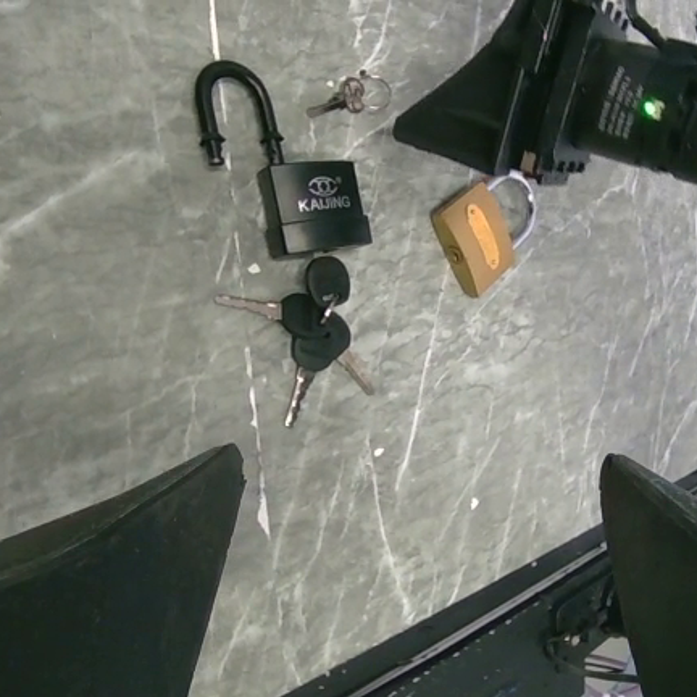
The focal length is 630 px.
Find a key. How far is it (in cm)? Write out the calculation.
Position in the image: (326, 278)
Edge pixels: (318, 257), (338, 305)
Size in pixels = sqrt((338 - 318)^2 + (305 - 257)^2) = 52 px
Physical size: about 2.9 cm
Distance = focal length * physical size / size in pixels = 630 * 2.9 / 52 = 35.1 cm
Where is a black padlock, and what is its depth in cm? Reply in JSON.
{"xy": [312, 197], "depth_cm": 33.8}
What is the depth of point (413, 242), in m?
0.425
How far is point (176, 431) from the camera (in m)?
0.324
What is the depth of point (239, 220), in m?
0.338
